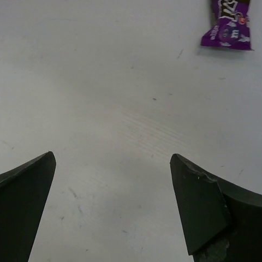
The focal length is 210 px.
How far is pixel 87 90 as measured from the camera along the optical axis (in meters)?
0.284

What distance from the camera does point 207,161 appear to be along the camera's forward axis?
273mm

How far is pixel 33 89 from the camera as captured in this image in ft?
0.940

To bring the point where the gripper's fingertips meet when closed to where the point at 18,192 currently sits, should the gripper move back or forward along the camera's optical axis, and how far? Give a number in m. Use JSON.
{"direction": "back", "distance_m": 0.054}

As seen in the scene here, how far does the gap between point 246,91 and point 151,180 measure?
16.8 cm

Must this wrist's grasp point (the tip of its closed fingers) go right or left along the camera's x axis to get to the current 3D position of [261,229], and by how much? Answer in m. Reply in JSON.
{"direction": "right", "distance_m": 0.047}

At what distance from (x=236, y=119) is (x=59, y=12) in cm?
27.9

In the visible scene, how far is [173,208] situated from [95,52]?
22.9 cm

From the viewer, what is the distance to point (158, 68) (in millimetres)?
284

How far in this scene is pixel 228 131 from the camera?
0.276 metres

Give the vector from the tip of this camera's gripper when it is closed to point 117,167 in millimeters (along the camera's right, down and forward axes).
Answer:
(-4, 29, 127)

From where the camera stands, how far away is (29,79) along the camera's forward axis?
0.944 ft

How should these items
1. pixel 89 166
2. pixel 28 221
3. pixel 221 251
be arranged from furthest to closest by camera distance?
pixel 89 166, pixel 28 221, pixel 221 251

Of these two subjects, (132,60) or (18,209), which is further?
(132,60)

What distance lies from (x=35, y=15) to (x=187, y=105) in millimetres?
244

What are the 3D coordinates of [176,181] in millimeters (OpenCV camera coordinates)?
(29, 32, 134)

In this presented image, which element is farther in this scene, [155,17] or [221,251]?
[155,17]

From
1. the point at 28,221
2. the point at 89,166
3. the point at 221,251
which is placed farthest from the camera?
the point at 89,166

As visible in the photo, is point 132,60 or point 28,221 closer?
point 28,221

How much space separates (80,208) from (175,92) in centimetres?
19.5

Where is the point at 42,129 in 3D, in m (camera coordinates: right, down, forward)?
(-0.119, -0.002, 0.282)

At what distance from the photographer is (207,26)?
0.287m

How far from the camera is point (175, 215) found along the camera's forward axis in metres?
0.269

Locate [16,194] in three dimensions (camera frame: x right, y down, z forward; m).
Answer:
(-0.051, 0.029, 0.093)

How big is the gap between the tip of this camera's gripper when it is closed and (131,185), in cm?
13.5

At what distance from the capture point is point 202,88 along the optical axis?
11.05 inches

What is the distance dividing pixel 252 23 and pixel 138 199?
0.272 metres
